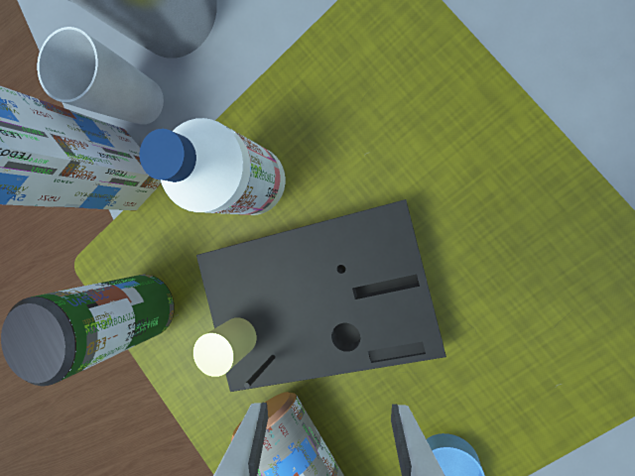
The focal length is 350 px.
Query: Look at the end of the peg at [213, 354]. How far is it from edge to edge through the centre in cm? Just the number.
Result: 3
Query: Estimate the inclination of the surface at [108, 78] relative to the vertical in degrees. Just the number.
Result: 3
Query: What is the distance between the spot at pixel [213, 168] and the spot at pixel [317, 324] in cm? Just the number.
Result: 16
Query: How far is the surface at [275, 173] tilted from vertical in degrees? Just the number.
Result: 0
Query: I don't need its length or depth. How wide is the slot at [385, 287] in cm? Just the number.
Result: 1
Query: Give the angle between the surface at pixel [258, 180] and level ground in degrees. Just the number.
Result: 90
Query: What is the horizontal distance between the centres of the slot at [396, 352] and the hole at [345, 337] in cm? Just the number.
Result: 4
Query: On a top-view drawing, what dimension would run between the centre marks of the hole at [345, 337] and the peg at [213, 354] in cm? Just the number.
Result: 10
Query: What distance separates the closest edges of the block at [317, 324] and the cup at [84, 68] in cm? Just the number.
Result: 15
